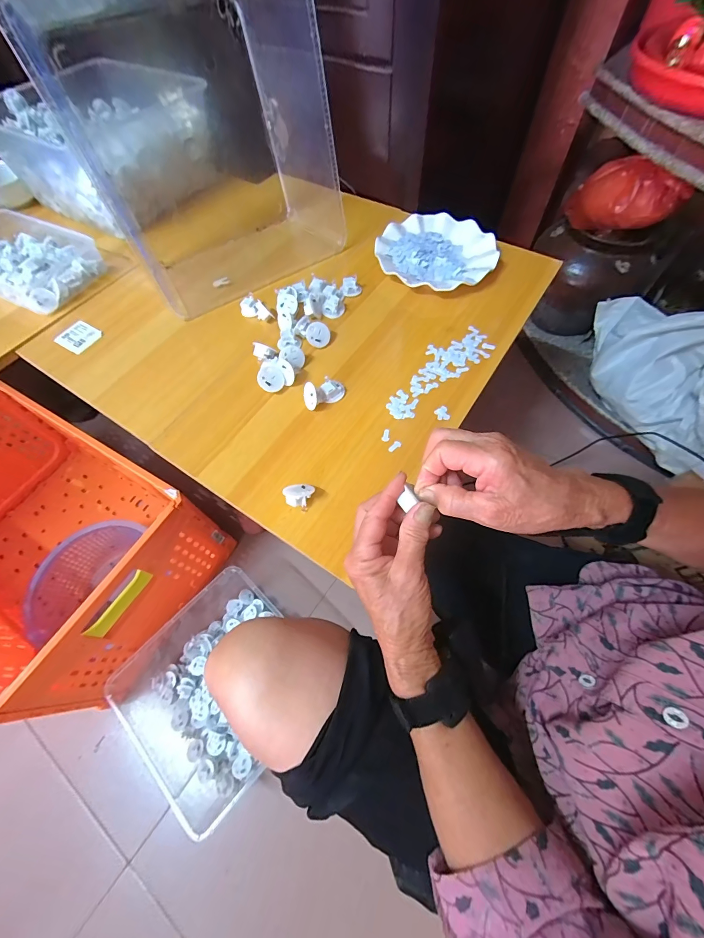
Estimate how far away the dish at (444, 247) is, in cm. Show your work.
Edge pixels: (374, 252), (500, 252)
True size ≈ 19.7 cm
Size in pixels = 500 - 374 = 126 px
Focal length ≈ 350 px
Distance = focal length · true size / size in pixels = 350 · 19.7 / 126 = 54.7 cm
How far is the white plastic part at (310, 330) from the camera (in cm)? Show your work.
Edge pixels: (297, 321), (329, 343)
True size ≈ 5.4 cm
Size in pixels = √((329 - 297)² + (343 - 321)²) = 39 px
Distance = focal length · true size / size in pixels = 350 · 5.4 / 39 = 48.5 cm
